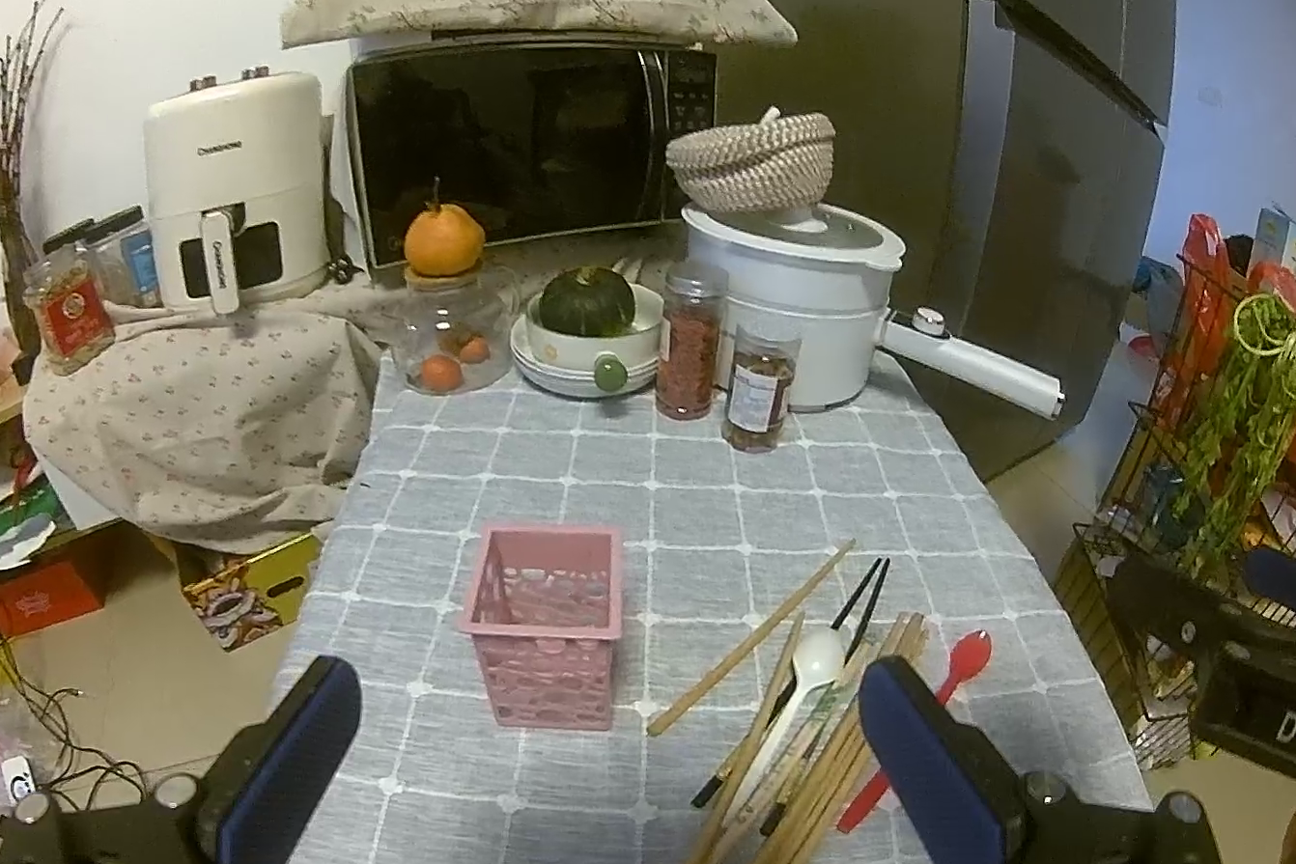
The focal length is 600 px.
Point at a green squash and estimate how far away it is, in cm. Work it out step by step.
Location: (587, 299)
Edge pixels: (539, 302), (634, 302)
Apparent size = 634 - 539 = 95 px
Physical size ≈ 9.7 cm
Depth = focal length * physical size / apparent size = 600 * 9.7 / 95 = 61.3 cm
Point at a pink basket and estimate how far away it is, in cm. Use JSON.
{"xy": [545, 600], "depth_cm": 34.9}
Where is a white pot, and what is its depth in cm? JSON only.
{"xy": [813, 273], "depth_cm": 47.7}
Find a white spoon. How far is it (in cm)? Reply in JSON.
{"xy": [818, 656], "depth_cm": 35.1}
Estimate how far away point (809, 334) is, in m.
0.52
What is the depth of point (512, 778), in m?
0.30
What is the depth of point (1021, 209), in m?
0.54
